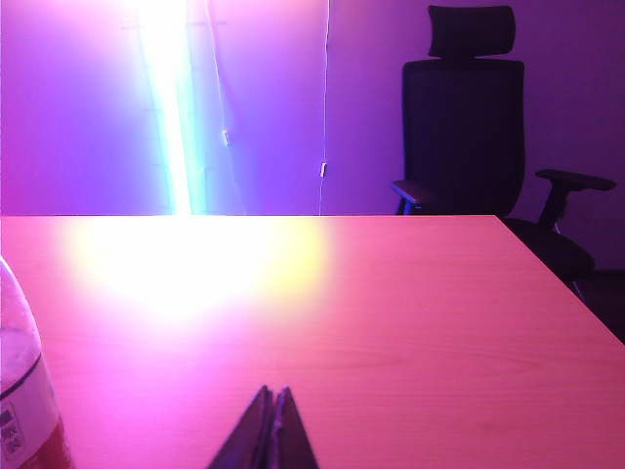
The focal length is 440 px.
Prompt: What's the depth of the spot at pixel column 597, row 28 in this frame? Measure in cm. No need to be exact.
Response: 163 centimeters

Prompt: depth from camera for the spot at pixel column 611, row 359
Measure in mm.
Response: 390 millimeters

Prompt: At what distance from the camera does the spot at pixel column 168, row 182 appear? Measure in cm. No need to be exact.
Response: 189 centimeters

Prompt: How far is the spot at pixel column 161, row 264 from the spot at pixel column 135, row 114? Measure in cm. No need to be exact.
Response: 143 centimeters

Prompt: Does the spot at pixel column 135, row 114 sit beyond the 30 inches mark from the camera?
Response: yes

